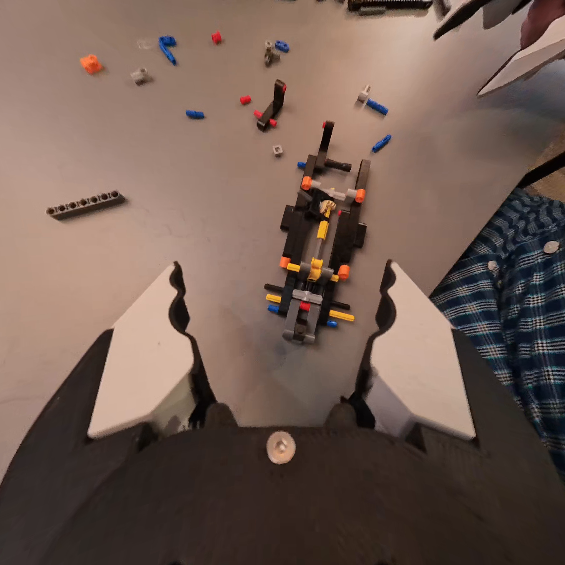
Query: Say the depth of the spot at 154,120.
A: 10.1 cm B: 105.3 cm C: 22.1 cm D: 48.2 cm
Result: C
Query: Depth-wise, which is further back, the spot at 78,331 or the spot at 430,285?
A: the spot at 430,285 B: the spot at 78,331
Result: A
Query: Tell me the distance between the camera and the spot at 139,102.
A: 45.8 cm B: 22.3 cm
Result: B
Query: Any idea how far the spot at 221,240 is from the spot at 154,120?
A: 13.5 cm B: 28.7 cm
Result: A
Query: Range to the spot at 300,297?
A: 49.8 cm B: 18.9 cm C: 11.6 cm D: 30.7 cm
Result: B
